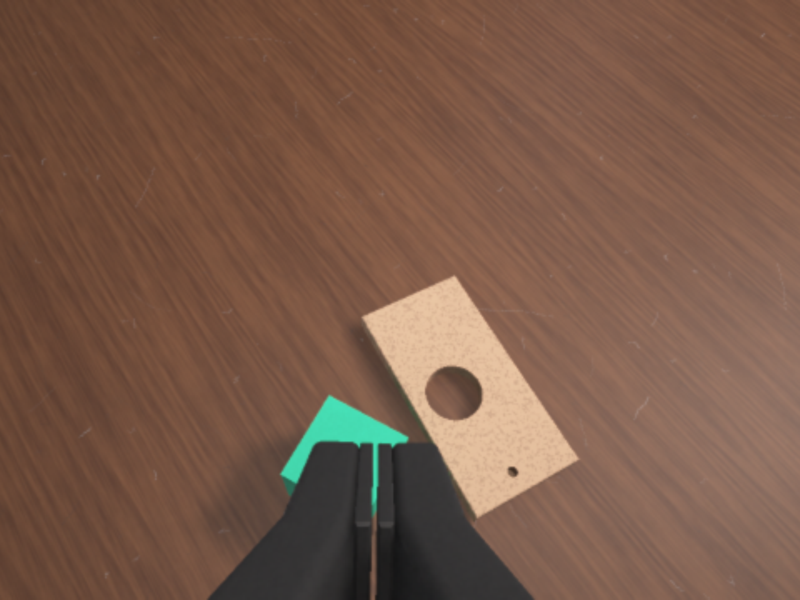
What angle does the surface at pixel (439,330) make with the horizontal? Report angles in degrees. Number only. 0
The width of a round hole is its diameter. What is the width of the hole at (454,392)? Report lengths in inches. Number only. 1.1
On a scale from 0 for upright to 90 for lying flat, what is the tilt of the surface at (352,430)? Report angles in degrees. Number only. 90
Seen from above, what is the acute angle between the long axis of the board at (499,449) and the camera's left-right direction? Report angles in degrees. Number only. 61
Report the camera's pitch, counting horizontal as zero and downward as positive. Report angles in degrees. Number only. 60
